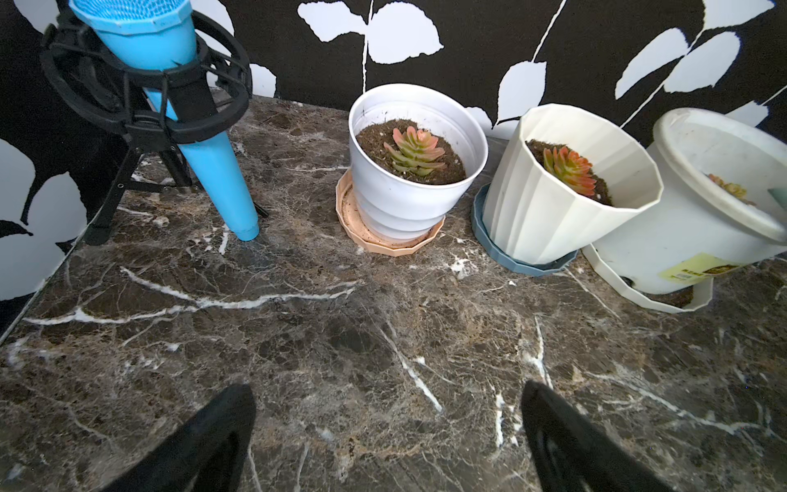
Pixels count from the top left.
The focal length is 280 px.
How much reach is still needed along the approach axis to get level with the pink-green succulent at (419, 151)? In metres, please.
Still 0.210 metres.
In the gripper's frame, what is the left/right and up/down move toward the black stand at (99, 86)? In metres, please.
Move the gripper 0.151 metres to the left and 0.090 metres up.
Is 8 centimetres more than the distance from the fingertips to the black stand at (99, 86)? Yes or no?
No
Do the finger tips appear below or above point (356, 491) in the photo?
In the photo, the finger tips are above point (356, 491).
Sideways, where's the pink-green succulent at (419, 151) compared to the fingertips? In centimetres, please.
Around 3.2 centimetres to the right.
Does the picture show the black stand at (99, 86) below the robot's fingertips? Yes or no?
No.
